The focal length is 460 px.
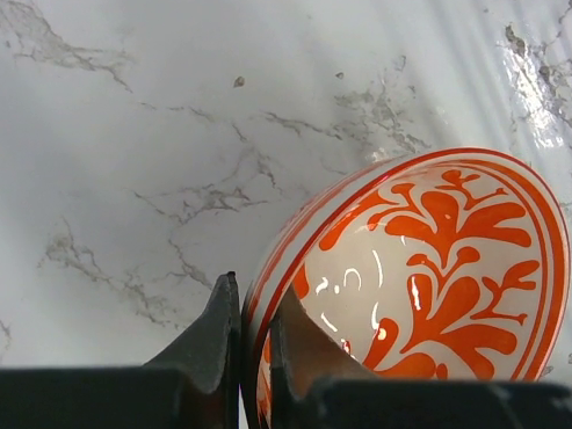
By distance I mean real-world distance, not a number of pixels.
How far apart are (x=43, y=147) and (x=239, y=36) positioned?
8.4cm

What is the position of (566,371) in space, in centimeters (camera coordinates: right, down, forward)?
(13.6, 7.6, 22.3)

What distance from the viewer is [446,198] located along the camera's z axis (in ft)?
0.527

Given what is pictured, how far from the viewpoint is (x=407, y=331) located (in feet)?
0.579

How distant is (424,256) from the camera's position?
173 millimetres

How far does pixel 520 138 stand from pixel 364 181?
119mm

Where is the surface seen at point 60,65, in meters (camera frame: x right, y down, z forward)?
(-0.081, -0.054, 0.161)

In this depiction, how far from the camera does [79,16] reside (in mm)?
160

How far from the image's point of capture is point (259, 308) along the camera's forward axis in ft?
0.347

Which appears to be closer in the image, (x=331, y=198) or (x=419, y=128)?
(x=331, y=198)

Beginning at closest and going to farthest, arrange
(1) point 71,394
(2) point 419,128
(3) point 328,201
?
(1) point 71,394 < (3) point 328,201 < (2) point 419,128

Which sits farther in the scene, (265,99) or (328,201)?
(265,99)

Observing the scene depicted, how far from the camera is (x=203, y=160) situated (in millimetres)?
175

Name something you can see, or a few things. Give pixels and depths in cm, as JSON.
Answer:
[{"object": "orange floral bowl", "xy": [431, 261], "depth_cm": 17.3}]

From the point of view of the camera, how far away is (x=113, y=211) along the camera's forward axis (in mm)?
171

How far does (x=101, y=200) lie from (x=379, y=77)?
119mm

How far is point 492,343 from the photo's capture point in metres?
0.163

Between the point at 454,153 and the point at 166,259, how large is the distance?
0.112 metres
